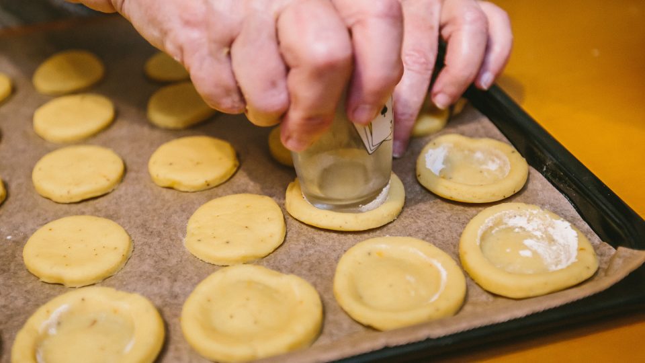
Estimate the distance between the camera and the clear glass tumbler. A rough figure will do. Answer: About 44 cm
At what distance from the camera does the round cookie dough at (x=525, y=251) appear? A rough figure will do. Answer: About 43 cm
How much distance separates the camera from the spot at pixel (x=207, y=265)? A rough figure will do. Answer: About 45 cm
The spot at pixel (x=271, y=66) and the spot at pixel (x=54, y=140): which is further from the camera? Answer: The spot at pixel (x=54, y=140)
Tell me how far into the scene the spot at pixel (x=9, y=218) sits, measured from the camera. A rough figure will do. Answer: About 49 cm
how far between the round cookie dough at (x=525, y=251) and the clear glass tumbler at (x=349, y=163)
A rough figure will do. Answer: About 10 cm
